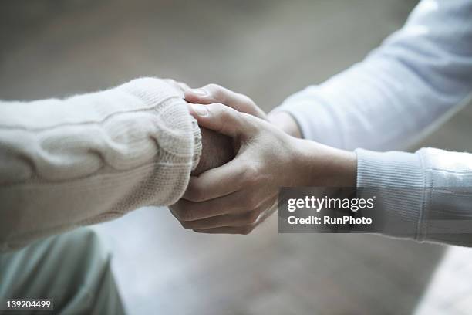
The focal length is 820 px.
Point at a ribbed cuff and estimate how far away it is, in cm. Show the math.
Position in the image: (393, 189)
Endpoints: (378, 152), (415, 238)
Apparent span = √((415 - 378)² + (238 - 152)²) = 94 px
True span ≈ 9.0 cm
Distance = focal length · true span / apparent span = 820 · 9.0 / 94 = 78.5 cm
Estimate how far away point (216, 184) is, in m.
0.718
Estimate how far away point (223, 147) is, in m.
0.763
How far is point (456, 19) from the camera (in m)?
0.911
